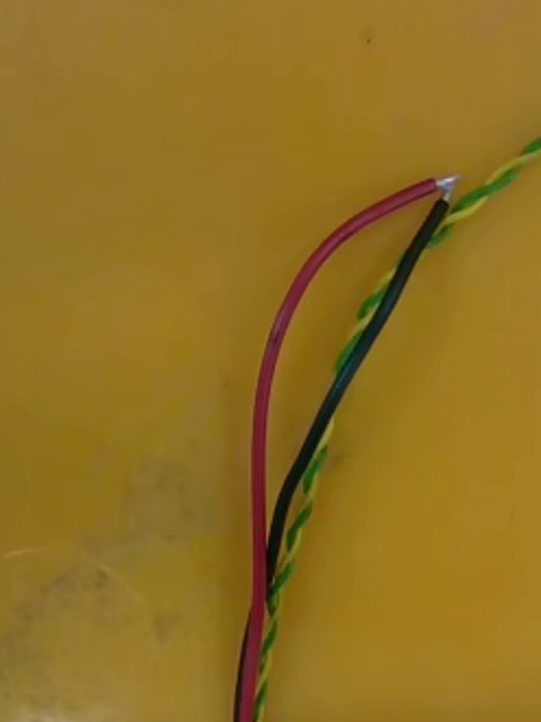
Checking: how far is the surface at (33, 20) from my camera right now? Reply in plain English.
I'd estimate 11.8 cm.
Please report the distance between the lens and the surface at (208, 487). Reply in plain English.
About 12.8 cm from the camera.
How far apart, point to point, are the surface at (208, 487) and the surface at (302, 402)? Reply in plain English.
Estimated: 1.9 cm.
